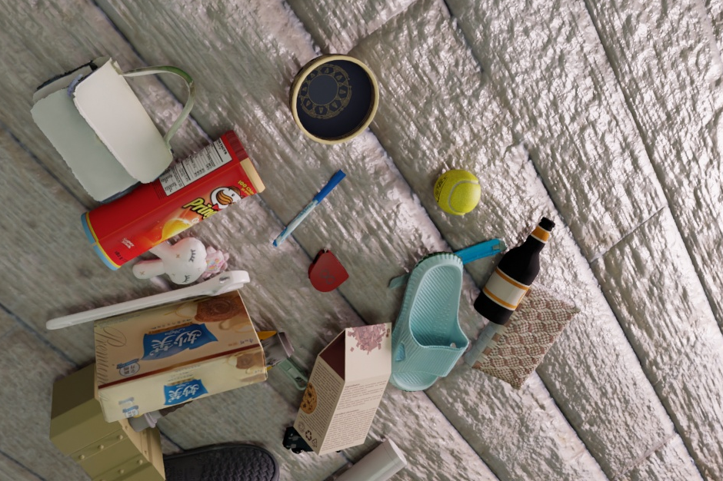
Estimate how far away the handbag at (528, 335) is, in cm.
118.8
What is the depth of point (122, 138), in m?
0.787
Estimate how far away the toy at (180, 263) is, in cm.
94.4
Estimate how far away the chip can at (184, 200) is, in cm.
87.9
